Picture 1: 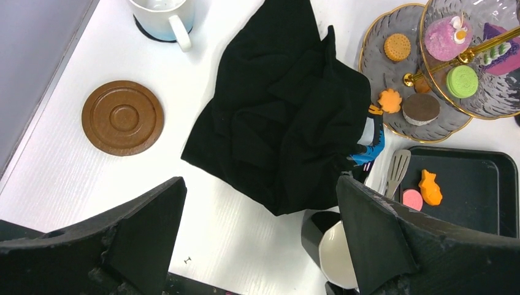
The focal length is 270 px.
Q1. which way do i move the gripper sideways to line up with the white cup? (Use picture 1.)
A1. left

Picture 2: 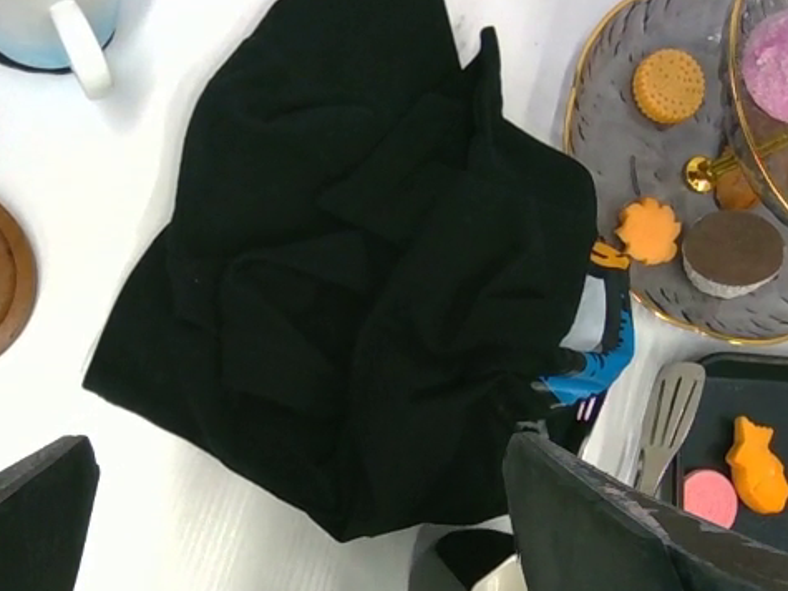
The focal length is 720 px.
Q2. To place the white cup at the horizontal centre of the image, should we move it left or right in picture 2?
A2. right

